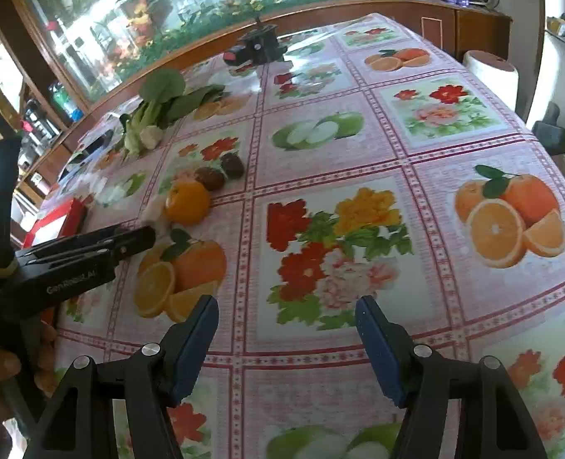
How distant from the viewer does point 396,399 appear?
0.06 meters

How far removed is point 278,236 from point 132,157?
283mm

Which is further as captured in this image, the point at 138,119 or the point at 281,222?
the point at 138,119

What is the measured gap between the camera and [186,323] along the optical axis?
0.09 m

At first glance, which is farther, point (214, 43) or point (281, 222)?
point (214, 43)

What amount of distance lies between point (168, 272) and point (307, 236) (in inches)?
4.26

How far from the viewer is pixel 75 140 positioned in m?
1.08

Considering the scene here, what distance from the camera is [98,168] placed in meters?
0.36

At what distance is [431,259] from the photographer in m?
0.12

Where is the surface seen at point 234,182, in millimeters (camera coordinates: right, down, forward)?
(-41, -40, 211)

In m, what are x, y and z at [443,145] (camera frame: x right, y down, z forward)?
(0.122, -0.065, 0.159)

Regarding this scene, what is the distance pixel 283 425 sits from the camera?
10.3 centimetres

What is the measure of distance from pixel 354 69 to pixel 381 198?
0.686 feet

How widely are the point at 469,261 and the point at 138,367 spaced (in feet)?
0.53

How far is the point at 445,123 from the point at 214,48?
115.8 centimetres

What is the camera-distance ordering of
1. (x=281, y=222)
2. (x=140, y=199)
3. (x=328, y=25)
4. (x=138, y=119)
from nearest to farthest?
(x=281, y=222)
(x=140, y=199)
(x=138, y=119)
(x=328, y=25)

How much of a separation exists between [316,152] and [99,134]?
0.58 meters

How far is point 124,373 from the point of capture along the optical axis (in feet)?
0.20

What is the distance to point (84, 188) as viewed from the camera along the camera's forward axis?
33.5 centimetres

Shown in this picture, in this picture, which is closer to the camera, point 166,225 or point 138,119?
point 166,225

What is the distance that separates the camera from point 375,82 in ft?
0.76

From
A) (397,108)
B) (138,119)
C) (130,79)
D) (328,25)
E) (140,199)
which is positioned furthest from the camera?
(130,79)

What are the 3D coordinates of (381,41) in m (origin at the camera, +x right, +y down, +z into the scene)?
(0.148, -0.283, 0.285)
